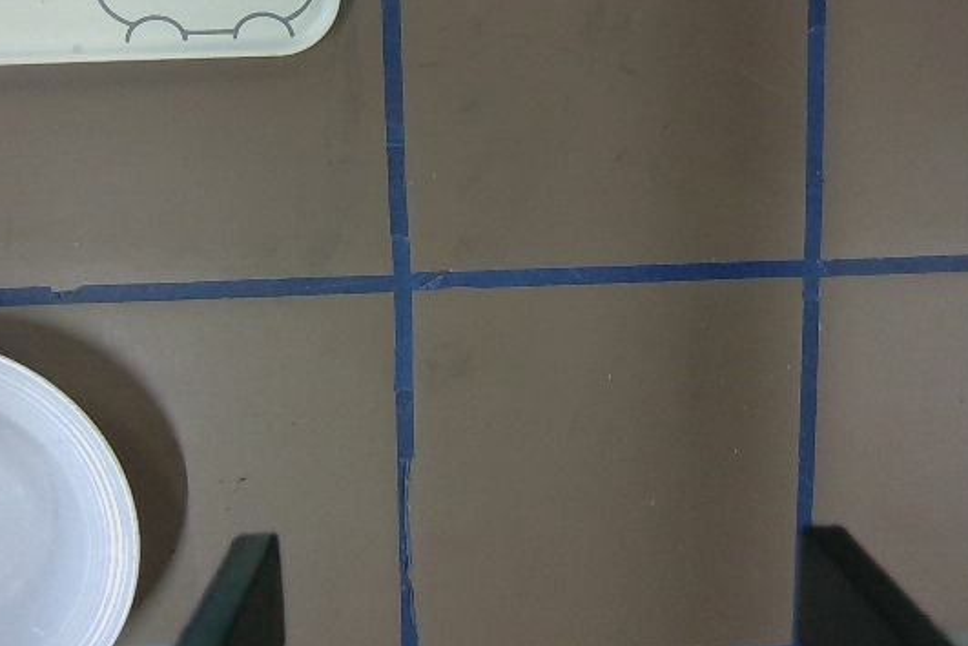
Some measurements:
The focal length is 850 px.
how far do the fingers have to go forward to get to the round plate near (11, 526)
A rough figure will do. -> That'd be 30cm.
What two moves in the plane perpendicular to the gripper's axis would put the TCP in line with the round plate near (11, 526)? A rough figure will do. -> Move the gripper 27cm to the left and 13cm down.
